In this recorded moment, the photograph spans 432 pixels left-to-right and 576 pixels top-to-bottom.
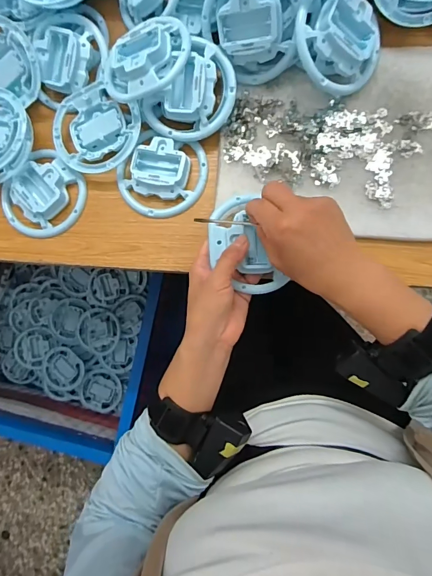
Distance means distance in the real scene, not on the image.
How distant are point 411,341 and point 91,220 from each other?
13.96 inches

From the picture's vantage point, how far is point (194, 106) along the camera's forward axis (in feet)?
1.277

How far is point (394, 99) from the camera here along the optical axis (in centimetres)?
39.8

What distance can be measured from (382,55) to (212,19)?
190mm

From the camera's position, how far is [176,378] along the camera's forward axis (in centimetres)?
35.2

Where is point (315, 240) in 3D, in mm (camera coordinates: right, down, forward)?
(82, -39, 304)

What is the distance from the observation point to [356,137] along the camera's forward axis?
0.397 meters

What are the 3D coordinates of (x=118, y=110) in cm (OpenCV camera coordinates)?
(-11.0, -20.0, 41.9)

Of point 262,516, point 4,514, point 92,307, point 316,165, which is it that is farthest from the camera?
point 4,514

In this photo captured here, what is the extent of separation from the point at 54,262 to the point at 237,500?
1.041 ft

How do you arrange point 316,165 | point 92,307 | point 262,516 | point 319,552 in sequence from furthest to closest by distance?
point 92,307 > point 316,165 > point 262,516 > point 319,552

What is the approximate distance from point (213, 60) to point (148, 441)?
0.394m

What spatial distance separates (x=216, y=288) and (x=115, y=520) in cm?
22.6

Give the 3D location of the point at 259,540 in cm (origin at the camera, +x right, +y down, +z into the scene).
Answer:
(2.9, 16.6, 24.4)

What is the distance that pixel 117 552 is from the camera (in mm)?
302

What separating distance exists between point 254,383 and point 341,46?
398 mm

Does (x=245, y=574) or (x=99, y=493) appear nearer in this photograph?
(x=245, y=574)

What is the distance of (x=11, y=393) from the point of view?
918mm

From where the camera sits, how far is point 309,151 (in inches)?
15.60

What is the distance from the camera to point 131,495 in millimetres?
345

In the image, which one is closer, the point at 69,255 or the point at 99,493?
the point at 99,493

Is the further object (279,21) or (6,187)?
(6,187)

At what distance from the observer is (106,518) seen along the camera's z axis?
33.8cm
